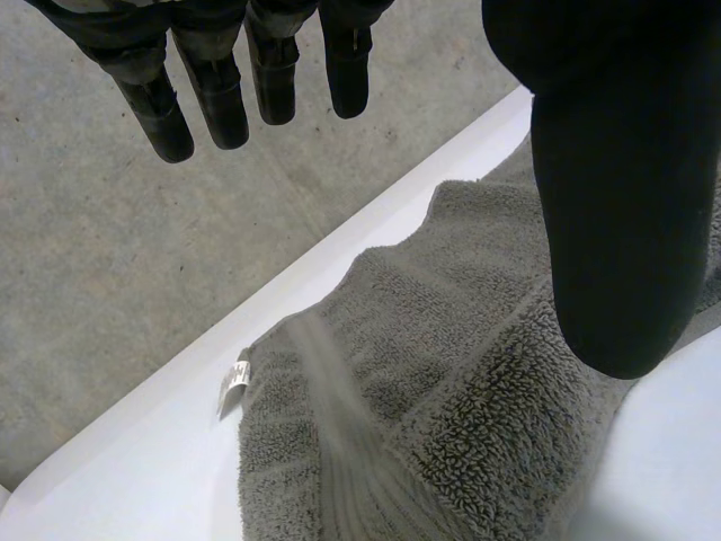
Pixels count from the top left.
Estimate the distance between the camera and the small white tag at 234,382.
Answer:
In this image, the depth of the small white tag at 234,382 is roughly 39.0 cm.
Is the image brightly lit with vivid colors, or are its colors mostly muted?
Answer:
Mostly muted colors
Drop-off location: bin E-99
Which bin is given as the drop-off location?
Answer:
E-99
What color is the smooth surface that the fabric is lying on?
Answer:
White
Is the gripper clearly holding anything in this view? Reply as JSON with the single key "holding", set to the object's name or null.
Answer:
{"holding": null}
